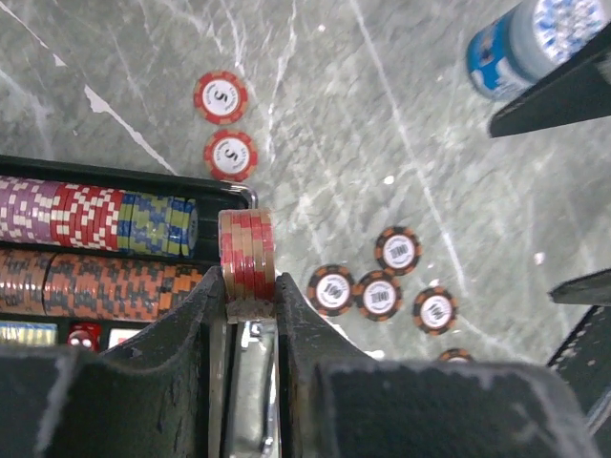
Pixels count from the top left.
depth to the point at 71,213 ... 0.232 meters
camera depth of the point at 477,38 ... 0.351 meters
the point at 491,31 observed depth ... 0.333 meters
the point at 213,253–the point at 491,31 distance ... 0.275 meters
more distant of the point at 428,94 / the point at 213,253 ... the point at 428,94
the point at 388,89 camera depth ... 0.341 meters
